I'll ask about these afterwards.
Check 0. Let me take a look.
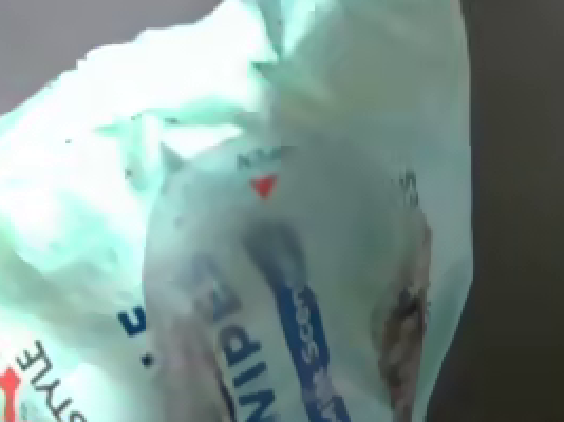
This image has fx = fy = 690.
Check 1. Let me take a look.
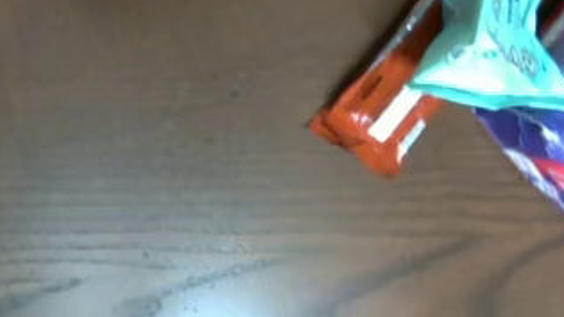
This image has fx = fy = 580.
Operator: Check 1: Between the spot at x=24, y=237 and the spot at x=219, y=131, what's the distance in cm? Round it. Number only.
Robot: 11
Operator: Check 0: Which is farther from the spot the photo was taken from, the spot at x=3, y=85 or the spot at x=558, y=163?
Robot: spot at x=558, y=163
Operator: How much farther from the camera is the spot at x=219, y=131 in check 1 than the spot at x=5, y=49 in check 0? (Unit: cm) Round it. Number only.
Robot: 14
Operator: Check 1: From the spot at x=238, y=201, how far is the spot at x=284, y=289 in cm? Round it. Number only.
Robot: 5
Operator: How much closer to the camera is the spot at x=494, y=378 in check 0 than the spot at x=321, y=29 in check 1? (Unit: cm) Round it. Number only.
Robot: 9
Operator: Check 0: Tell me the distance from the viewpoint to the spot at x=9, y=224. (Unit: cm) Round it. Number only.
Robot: 14
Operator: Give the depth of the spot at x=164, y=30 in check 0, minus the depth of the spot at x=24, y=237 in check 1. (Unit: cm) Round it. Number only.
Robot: -13
